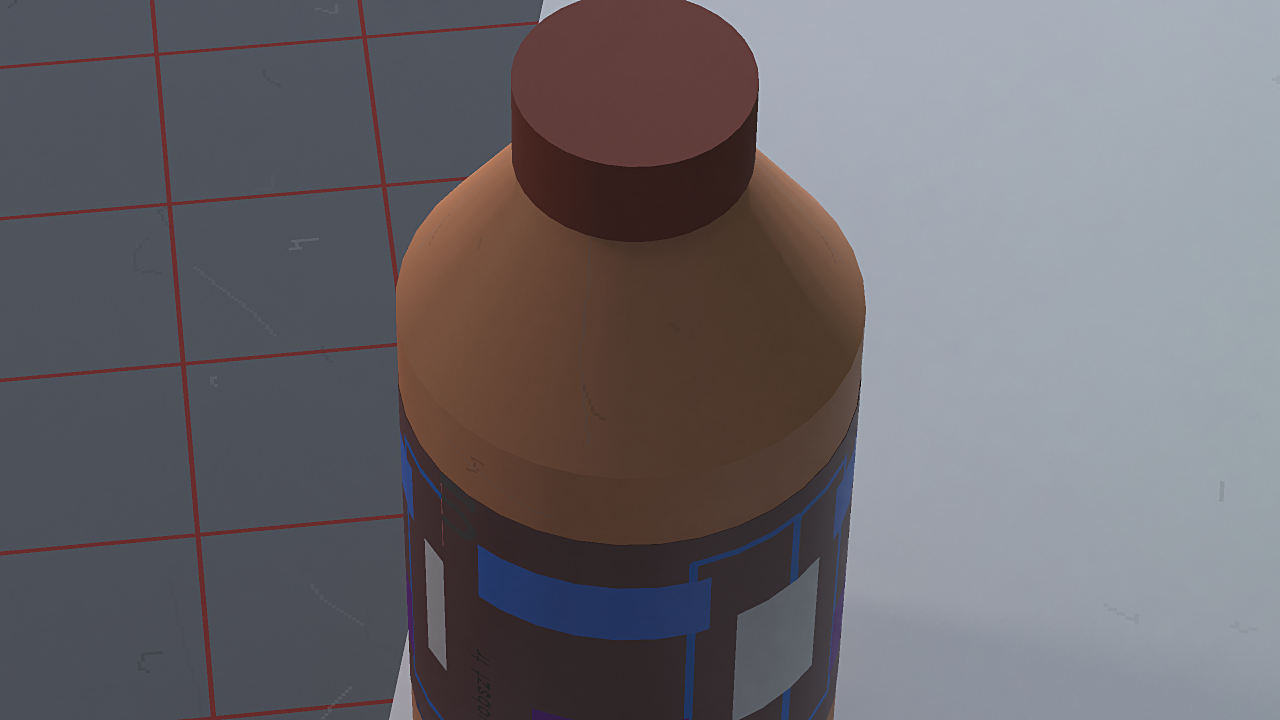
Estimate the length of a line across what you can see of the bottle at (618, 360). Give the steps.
Actual size ~ 5.8 cm
Opposite edges: (398, 360), (861, 360)
Apparent size = 861 - 398 = 463 px
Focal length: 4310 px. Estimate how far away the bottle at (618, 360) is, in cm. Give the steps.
Distance from the camera = focal length * actual size / apparent size = 4310 * 5.8 / 463 = 54.0 cm
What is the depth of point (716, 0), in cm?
71.7
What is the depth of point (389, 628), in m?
0.630
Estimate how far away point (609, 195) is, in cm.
51.5
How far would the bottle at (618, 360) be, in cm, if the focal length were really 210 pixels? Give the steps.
Distance from the camera = focal length * actual size / apparent size = 210 * 5.8 / 463 = 2.6 cm
